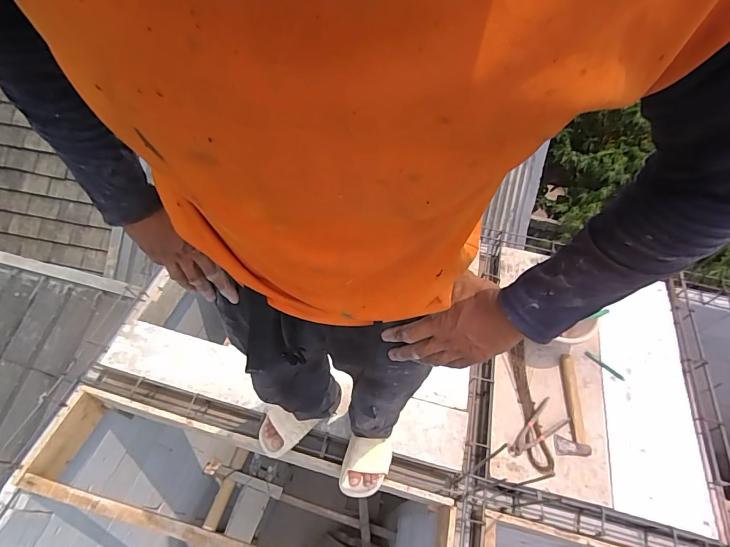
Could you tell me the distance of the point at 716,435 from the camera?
1.285 metres

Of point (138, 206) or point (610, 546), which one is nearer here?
point (138, 206)

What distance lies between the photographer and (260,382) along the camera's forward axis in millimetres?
790

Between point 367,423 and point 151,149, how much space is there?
0.650 meters

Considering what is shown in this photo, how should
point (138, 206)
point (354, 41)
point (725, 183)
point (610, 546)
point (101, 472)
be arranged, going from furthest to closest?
point (101, 472) > point (610, 546) > point (138, 206) > point (725, 183) > point (354, 41)

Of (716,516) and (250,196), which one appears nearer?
(250,196)

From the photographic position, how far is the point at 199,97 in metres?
0.197

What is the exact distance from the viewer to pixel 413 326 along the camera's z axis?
0.504 m

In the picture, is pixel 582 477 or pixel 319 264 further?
pixel 582 477

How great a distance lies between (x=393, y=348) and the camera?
0.557 m

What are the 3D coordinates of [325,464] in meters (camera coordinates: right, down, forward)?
(-0.118, 0.563, 1.206)

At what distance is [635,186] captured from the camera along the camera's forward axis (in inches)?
14.19

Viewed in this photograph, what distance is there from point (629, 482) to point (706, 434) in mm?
330

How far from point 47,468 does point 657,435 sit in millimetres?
1873

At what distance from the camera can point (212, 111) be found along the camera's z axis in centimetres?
20.2

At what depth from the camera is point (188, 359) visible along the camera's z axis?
1.364m

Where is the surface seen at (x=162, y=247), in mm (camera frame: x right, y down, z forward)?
(-256, -33, 517)

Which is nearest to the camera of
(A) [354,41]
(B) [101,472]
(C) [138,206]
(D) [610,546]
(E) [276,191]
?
(A) [354,41]

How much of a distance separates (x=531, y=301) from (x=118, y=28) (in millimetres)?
396

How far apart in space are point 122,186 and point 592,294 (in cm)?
49.7

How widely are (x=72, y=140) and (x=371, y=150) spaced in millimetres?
362

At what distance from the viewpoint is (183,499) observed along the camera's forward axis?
2.350 m

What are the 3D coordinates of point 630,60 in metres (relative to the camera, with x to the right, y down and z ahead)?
(0.109, -0.087, 0.167)
